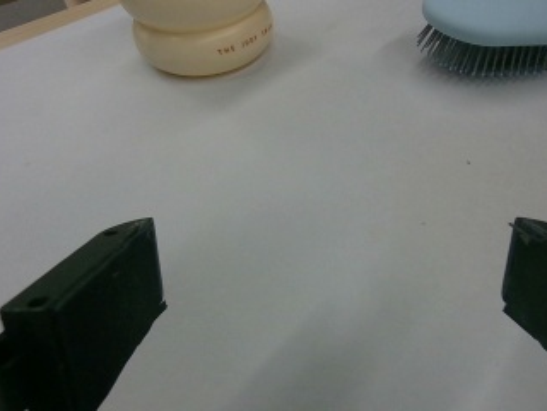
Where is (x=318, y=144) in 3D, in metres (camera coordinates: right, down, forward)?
(0.026, -0.035, 0.211)

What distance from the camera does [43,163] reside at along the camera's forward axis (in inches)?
8.67

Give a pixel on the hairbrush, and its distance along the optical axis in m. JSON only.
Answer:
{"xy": [508, 21], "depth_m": 0.211}

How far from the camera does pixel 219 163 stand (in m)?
0.21

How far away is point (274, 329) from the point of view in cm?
14.4

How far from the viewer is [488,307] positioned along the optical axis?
0.14 metres

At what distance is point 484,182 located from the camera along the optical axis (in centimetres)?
18.4

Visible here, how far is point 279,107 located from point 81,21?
0.23 meters

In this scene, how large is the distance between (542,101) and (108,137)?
272 millimetres

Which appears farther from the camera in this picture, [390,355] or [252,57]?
[252,57]

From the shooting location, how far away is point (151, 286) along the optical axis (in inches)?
3.43

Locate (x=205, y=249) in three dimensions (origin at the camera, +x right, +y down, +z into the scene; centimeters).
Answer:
(-3.0, 2.0, 17.2)

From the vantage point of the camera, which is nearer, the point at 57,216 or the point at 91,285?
the point at 91,285

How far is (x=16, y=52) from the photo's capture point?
0.32m

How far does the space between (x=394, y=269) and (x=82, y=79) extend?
0.26 m

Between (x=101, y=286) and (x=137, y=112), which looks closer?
(x=101, y=286)

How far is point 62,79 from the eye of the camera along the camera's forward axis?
11.06 inches

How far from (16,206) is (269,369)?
15.7 centimetres
